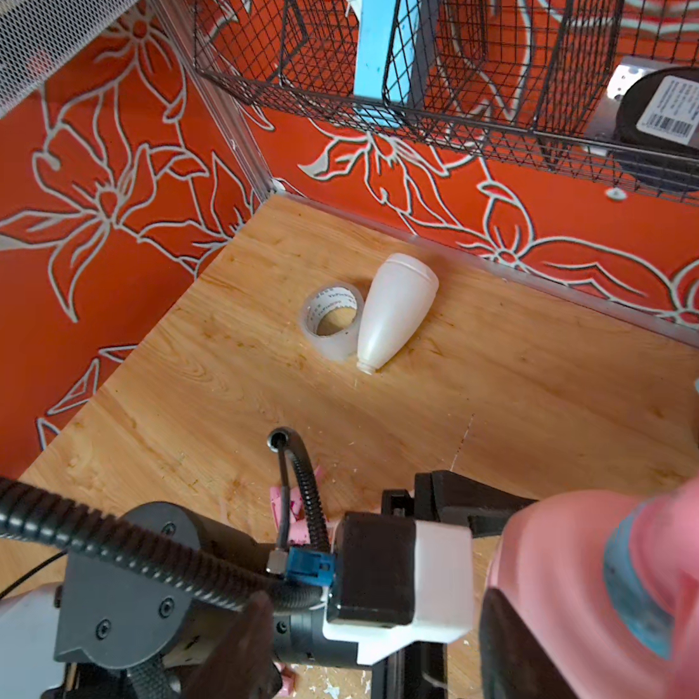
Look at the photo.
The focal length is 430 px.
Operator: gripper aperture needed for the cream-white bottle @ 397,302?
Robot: Close to 7.2 cm.
